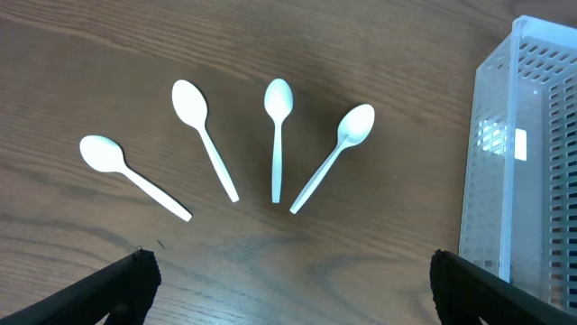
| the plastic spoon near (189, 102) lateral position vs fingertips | Left by 126 millimetres. |
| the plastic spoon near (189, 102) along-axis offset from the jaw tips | 290 millimetres. |
